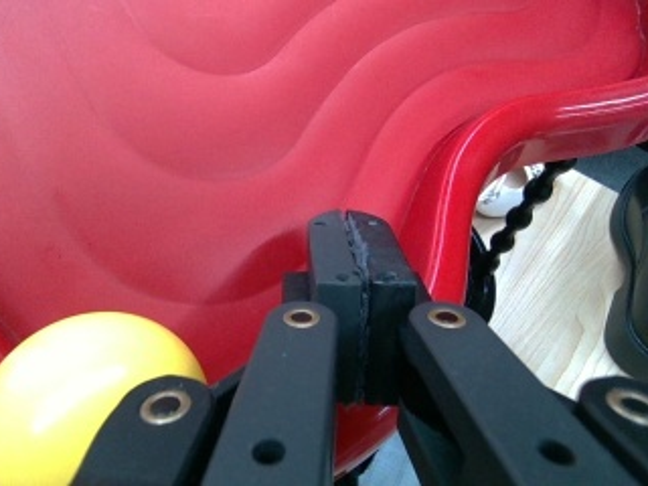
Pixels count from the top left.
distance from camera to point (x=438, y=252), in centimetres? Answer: Looks like 11 cm.
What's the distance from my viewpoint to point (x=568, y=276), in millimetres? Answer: About 493 mm from the camera.
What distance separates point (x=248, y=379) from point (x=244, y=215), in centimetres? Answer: Roughly 7 cm in a straight line.
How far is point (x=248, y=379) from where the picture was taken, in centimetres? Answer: About 6 cm from the camera.
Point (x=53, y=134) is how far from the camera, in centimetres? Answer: 10 cm.
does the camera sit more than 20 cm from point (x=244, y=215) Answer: no
